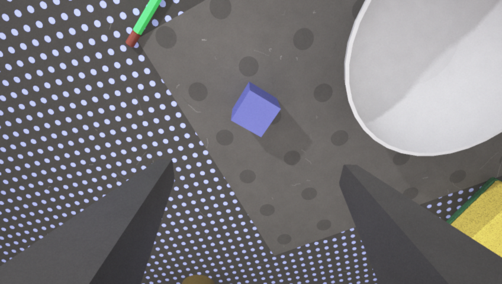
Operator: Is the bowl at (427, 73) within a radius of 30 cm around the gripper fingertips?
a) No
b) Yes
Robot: b
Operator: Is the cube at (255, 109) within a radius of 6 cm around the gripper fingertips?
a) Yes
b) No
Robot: b
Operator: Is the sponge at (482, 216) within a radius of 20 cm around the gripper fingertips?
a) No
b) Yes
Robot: a
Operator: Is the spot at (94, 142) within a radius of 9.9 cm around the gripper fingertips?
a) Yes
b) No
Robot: b
